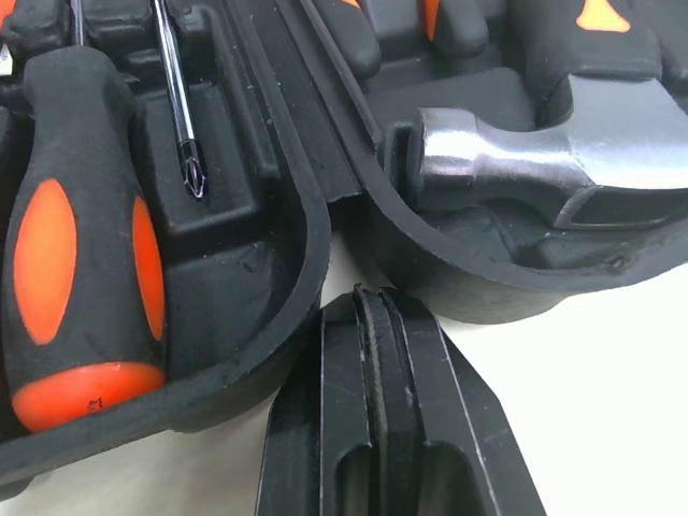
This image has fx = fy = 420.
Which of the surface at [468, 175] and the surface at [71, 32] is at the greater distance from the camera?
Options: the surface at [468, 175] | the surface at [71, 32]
the surface at [71, 32]
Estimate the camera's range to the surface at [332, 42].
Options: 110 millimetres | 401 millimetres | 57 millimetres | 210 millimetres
110 millimetres
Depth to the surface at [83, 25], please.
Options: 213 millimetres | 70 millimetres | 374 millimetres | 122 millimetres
122 millimetres
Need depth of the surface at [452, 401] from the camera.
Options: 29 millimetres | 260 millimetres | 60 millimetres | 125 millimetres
60 millimetres
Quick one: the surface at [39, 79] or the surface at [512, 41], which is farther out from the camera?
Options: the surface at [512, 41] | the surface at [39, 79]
the surface at [512, 41]
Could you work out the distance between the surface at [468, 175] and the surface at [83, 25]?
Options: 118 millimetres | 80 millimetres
118 millimetres
